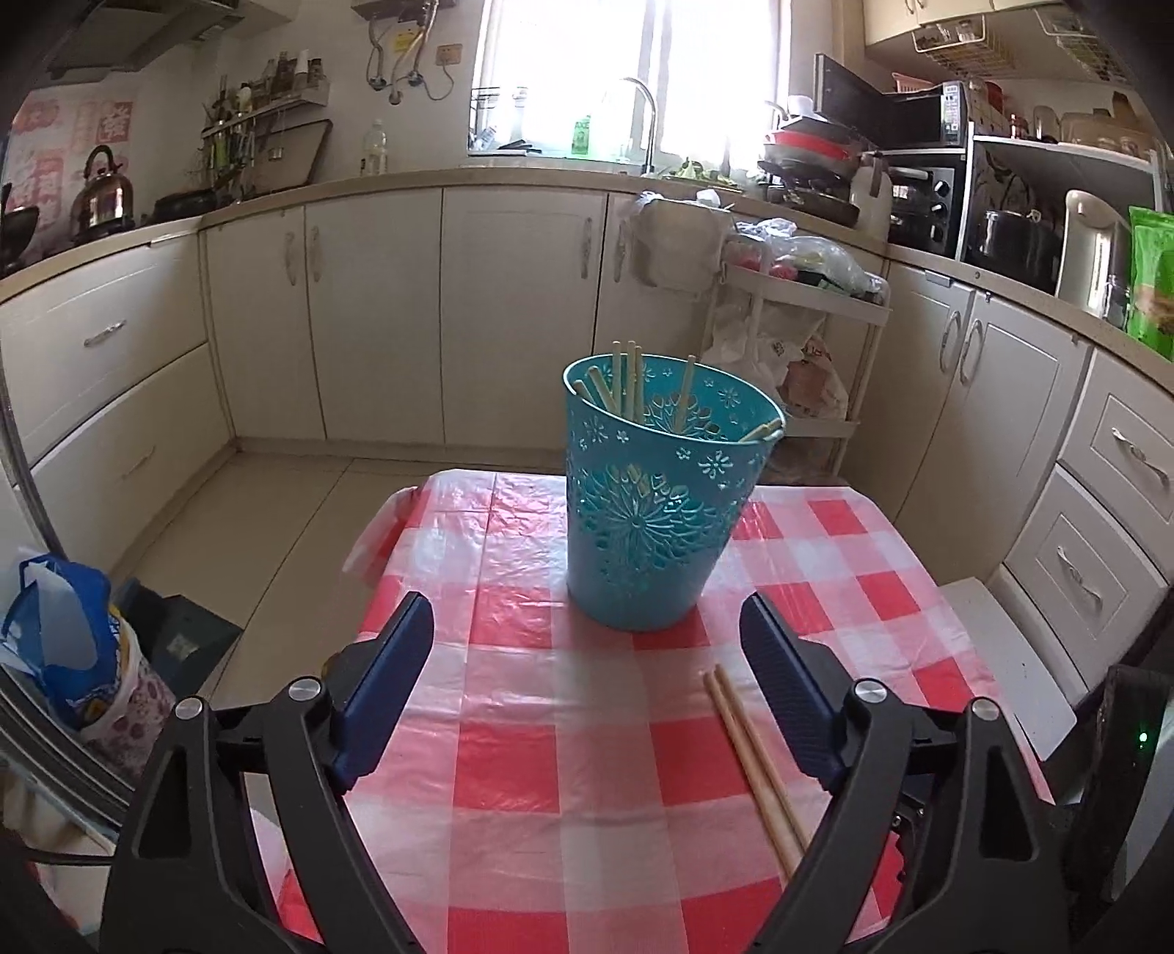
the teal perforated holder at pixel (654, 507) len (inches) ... 7
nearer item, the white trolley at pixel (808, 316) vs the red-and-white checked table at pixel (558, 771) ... red-and-white checked table
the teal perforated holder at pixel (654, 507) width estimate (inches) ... 4
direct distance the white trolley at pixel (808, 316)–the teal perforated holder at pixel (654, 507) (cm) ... 74
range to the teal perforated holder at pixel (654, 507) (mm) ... 234
